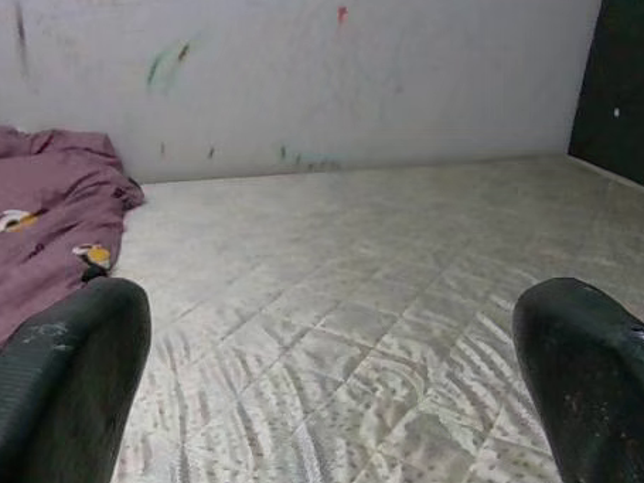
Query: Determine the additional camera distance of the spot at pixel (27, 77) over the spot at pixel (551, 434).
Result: 3.8 ft
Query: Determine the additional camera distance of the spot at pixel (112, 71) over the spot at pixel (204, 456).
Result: 2.3 ft
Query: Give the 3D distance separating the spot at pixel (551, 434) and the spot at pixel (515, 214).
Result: 4.1 ft
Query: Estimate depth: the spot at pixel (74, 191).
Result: 3.8 ft
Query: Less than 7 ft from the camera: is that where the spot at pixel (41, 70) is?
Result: yes
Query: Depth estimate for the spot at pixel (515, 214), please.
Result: 4.2 ft
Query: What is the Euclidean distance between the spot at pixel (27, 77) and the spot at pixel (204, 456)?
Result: 3.3 ft
